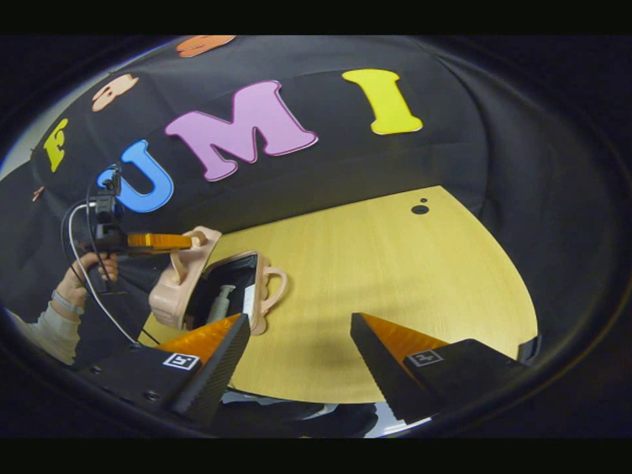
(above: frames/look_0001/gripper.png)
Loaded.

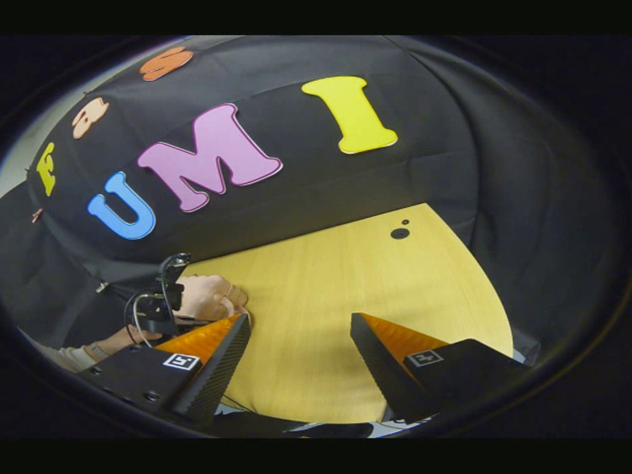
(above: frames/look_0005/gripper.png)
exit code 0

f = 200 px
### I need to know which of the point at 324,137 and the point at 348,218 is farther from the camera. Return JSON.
{"estimate": "point at 348,218"}

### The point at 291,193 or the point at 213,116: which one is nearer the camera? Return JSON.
{"estimate": "point at 213,116"}

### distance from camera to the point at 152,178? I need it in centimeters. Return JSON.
{"estimate_cm": 41.7}

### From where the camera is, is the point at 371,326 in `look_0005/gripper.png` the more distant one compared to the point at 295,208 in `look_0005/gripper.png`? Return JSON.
{"estimate": false}

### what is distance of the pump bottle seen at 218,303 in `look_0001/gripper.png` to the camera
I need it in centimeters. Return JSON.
{"estimate_cm": 48.7}

